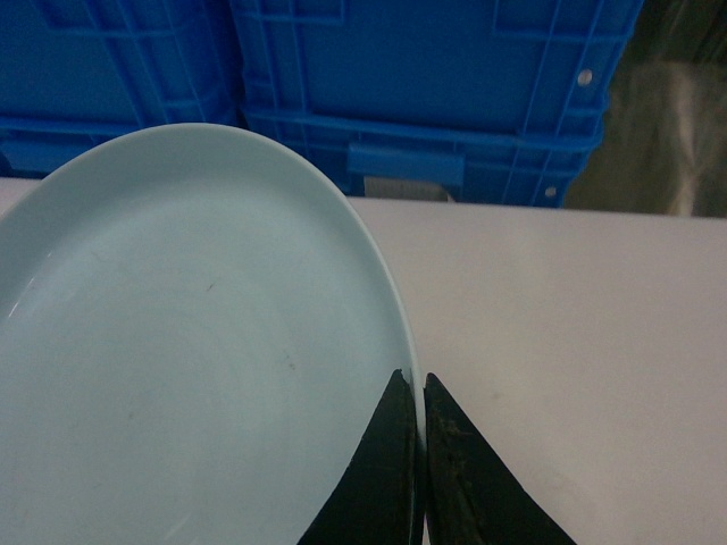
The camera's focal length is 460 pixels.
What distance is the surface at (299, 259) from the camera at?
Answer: 12.5 centimetres
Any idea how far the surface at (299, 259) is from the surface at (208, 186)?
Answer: 4.3 centimetres
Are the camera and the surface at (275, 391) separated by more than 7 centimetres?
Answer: Yes
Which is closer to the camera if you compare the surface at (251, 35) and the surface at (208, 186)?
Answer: The surface at (208, 186)
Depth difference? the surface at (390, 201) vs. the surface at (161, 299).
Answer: 26.5 centimetres
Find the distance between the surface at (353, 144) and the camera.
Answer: 40.1 centimetres
